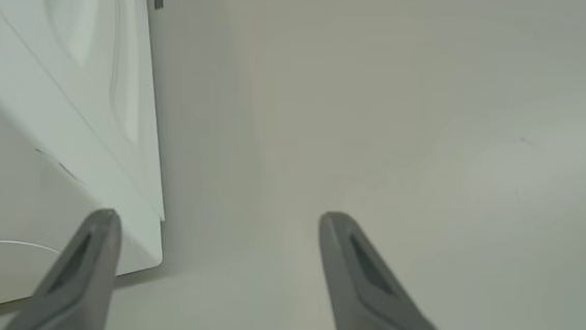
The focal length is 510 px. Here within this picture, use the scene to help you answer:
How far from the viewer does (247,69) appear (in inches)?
21.79

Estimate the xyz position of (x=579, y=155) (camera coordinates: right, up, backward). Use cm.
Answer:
(22.3, 0.7, -44.7)

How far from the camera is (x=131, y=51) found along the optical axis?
470 millimetres

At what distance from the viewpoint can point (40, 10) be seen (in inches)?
11.02

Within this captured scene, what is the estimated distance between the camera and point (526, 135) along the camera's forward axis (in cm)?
46.5

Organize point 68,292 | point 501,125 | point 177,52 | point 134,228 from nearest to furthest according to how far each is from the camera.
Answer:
point 68,292, point 134,228, point 501,125, point 177,52

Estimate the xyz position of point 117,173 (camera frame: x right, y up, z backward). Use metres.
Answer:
(-0.123, -0.007, -0.343)

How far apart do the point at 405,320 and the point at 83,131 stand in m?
0.27

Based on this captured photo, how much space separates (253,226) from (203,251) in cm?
4.9

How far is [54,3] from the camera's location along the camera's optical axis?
31.0 centimetres

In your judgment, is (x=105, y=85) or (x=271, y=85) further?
(x=271, y=85)

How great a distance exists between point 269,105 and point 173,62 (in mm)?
138

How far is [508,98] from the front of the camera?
487 mm

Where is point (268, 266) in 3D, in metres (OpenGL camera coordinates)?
(-0.022, -0.085, -0.426)

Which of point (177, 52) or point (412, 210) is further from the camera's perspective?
point (177, 52)

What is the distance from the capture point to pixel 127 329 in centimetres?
40.7

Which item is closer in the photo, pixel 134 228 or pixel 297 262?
pixel 134 228

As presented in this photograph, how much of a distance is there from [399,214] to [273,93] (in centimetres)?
17.9

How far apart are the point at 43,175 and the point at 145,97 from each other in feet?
0.72

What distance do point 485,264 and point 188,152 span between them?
0.911 ft

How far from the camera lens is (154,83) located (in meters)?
0.56

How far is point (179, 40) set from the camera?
595mm

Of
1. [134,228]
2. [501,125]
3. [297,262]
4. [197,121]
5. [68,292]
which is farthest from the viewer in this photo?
[197,121]
